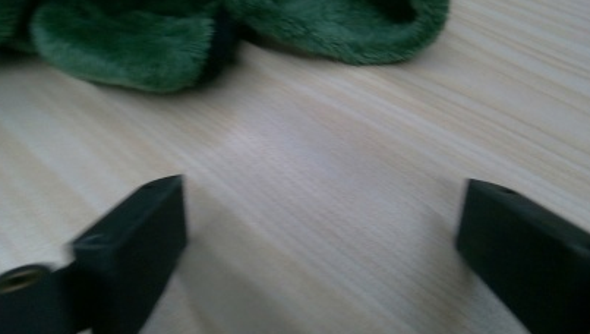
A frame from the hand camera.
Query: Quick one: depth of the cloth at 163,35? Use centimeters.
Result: 12.7 centimeters or so.
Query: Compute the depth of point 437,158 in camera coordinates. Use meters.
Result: It's roughly 0.117 meters from the lens.
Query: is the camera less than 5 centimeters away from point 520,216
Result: No
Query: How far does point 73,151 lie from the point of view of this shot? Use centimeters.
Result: Approximately 11.5 centimeters.
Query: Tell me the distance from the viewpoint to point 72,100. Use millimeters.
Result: Point 72,100 sits about 126 millimeters away.
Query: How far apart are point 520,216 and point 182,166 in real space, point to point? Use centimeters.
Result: 10.0 centimeters or so.
